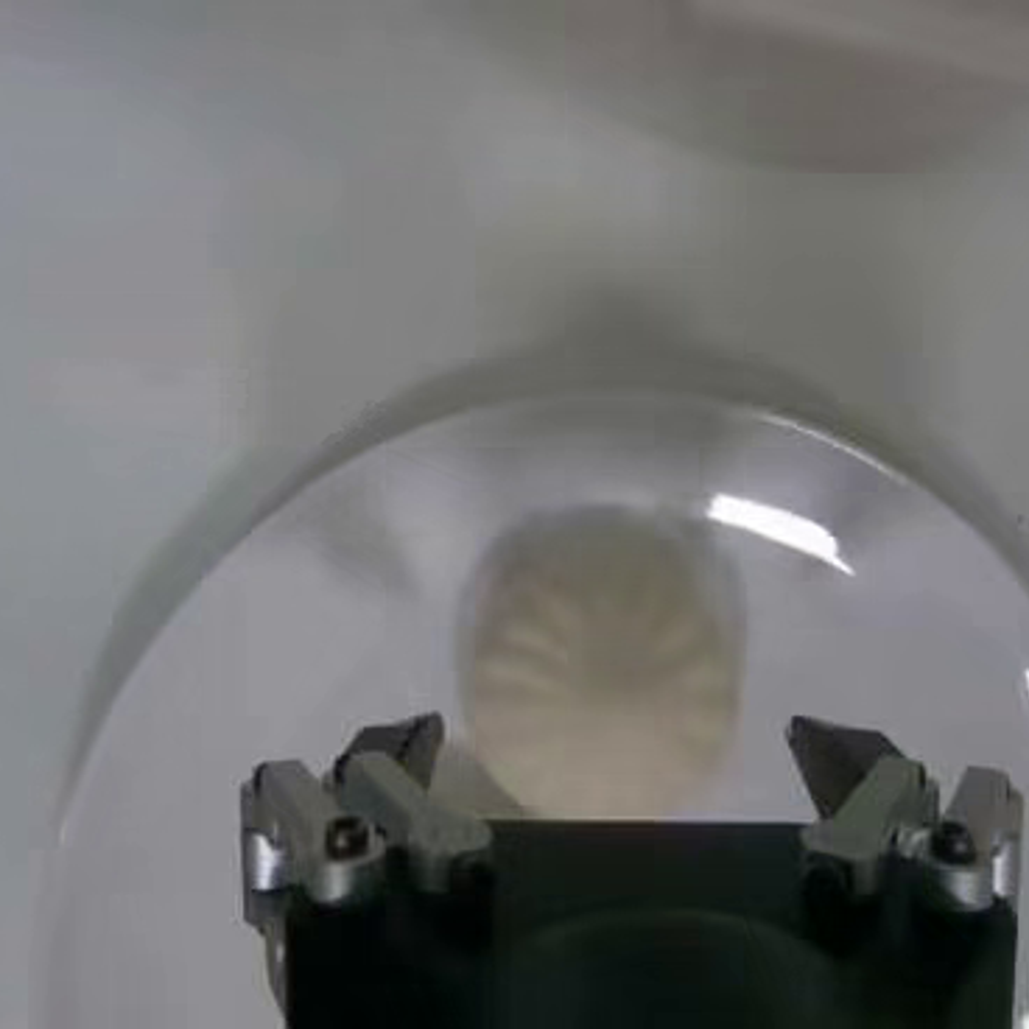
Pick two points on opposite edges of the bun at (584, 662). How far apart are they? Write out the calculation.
True size: about 7.7 cm
Edge pixels: (462, 662), (742, 662)
Size in the image = 742 - 462 = 280 px
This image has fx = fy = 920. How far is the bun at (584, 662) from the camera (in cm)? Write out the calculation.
Distance = focal length * true size / size in the image = 920 * 7.7 / 280 = 25.3 cm
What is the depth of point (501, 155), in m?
0.286
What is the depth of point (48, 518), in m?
0.263
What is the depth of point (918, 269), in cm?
30.4
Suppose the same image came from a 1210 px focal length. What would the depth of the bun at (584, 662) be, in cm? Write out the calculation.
Distance = focal length * true size / size in the image = 1210 * 7.7 / 280 = 33.3 cm
